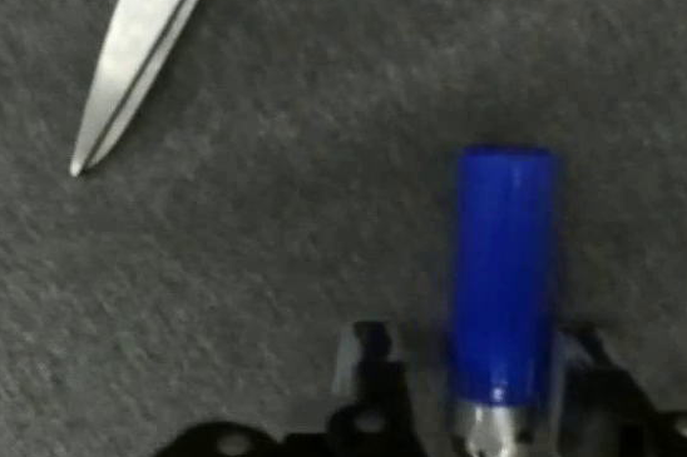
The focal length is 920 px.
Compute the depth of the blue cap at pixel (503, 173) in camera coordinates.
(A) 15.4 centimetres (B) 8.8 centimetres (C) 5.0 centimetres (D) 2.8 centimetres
(A) 15.4 centimetres

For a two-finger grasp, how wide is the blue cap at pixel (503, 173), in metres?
0.017 metres

